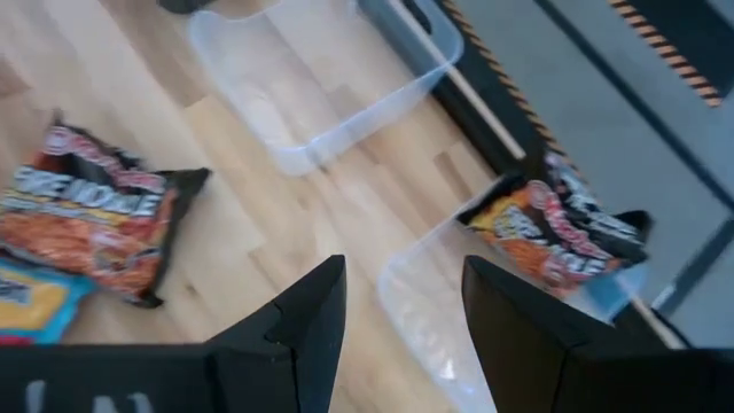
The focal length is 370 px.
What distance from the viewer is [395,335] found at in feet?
1.083

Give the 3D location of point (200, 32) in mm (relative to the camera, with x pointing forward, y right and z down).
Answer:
(372, -176, -180)

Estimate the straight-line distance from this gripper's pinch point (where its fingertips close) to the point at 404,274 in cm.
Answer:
24.1

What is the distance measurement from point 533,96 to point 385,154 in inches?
52.22

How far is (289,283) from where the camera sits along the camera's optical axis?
325 millimetres

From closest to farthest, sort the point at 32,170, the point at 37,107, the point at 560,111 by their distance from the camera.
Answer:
the point at 32,170 < the point at 37,107 < the point at 560,111

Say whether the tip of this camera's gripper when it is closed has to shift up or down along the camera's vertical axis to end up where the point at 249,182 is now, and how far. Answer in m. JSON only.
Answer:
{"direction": "up", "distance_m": 0.042}

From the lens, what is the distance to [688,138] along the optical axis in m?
1.556

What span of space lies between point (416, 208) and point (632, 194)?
144.5cm

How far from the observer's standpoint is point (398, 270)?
0.346 meters

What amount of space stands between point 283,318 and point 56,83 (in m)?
0.405

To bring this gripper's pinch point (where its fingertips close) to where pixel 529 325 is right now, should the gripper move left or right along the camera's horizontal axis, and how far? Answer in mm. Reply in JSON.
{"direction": "right", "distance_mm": 18}

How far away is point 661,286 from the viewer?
1.338 meters

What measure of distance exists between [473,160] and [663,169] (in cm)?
154.8

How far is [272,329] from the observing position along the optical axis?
0.062 m

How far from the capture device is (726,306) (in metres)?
1.364

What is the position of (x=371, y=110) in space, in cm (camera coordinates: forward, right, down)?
(30.5, -0.1, -8.1)

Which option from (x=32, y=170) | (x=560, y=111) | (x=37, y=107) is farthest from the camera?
(x=560, y=111)

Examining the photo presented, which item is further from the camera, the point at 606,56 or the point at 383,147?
the point at 606,56

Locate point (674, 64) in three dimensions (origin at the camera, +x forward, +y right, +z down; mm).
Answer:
(1654, 1383, -657)

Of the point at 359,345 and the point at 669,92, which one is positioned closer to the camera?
the point at 359,345

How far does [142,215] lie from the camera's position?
27.8cm

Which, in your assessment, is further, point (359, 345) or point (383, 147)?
point (383, 147)

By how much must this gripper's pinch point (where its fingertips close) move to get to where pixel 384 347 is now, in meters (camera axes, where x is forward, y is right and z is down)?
(0.217, 0.001, 0.105)

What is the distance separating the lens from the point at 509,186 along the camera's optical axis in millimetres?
317

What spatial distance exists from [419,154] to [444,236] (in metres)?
0.089

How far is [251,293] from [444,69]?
0.853 ft
